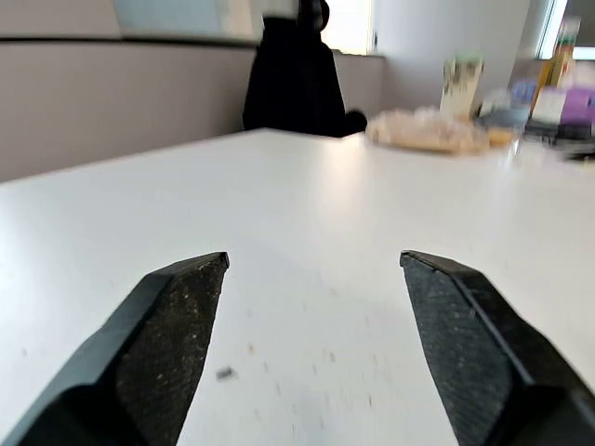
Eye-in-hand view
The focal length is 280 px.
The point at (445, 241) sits 22.7 centimetres from the camera.
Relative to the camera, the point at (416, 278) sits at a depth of 8.9 centimetres.
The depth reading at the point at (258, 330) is 15.2 centimetres.
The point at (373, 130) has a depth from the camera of 51.2 centimetres.
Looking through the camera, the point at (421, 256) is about 8.8 centimetres away.
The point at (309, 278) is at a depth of 19.0 centimetres.
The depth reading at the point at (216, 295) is 9.2 centimetres.
